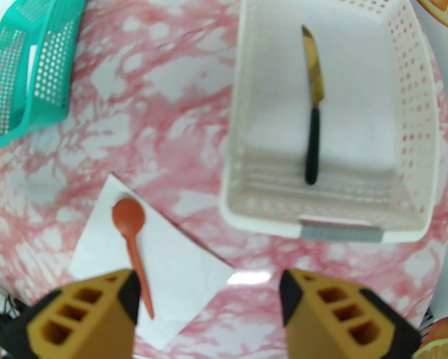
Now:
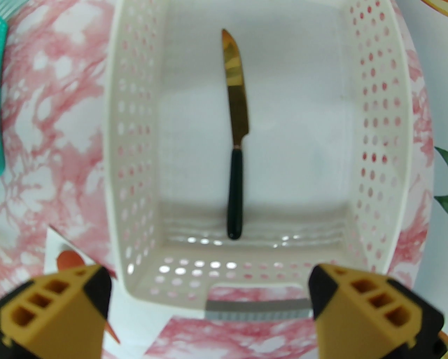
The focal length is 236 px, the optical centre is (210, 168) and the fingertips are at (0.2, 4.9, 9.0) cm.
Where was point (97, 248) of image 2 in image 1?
[165, 196]
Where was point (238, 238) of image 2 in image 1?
[313, 184]
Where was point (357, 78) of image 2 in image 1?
[396, 75]
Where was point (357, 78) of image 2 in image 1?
[396, 74]
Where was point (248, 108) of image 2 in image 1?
[323, 81]
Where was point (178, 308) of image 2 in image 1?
[277, 223]
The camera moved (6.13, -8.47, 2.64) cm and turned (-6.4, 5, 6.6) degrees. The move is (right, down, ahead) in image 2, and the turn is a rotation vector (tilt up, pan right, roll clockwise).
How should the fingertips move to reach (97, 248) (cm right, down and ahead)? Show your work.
Match in image 1: (165, 196)
Lens distortion: too large to triangulate
Estimated depth ≈ 24.1 cm
Right of the camera ≈ -13.5 cm
Down from the camera ≈ 9.4 cm
From the fingertips = (right, down, depth) − fingertips = (-13.5, 9.4, 24.1) − (0.2, 4.9, 9.0) = (-13.7, 4.5, 15.1) cm
If I closed now, would that point be between the fingertips? no
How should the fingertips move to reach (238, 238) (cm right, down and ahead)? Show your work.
Match in image 1: (313, 184)
Lens distortion: small
Corrected for the turn = (313, 184) rotated by (6.4, -5, -6.6) degrees = (289, 147)
Parallax in y = 147 − 238 = -91 px
Pixels from centre = 147 − 168 = -21 px
Depth = (focal length × move down − pixels from centre × move ahead) / parallax = (236 × (-8.47) − (-21) × 2.64) / (-91) = (-1998.92 − (-55.44)) / (-91) = -1943.48 / (-91) = 21.4 cm
Right of the camera ≈ 2.6 cm
Down from the camera ≈ 6.6 cm
From the fingertips = (right, down, depth) − fingertips = (2.6, 6.6, 21.4) − (0.2, 4.9, 9.0) = (2.4, 1.7, 12.4) cm
If I closed now, would that point be between the fingertips? no
